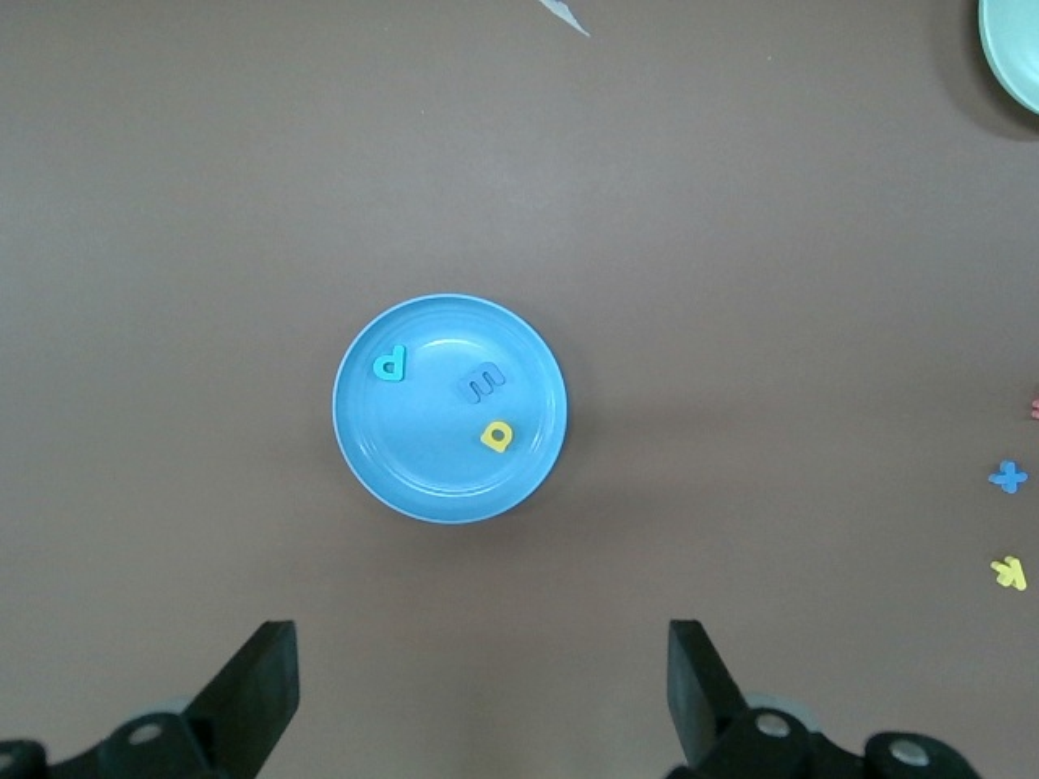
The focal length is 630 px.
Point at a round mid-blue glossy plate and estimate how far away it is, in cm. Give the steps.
Location: (448, 396)
Edge pixels: (333, 408), (565, 408)
Apparent size = 565 - 333 = 232 px
Physical size ~ 19.6 cm
Depth = focal length * physical size / apparent size = 630 * 19.6 / 232 = 53.2 cm
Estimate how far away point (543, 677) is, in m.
0.598
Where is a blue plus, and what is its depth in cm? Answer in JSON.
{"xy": [1008, 477], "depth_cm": 56.6}
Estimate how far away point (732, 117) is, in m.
0.518
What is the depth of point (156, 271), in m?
0.534
